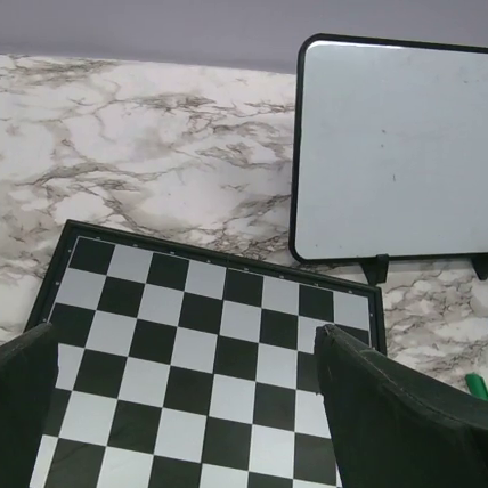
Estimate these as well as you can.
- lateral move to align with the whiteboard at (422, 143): Right 22 centimeters.
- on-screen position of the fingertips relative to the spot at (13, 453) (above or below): Above.
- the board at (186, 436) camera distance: 34 centimeters.
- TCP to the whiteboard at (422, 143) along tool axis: 31 centimeters.
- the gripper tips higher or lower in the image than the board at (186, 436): Higher.
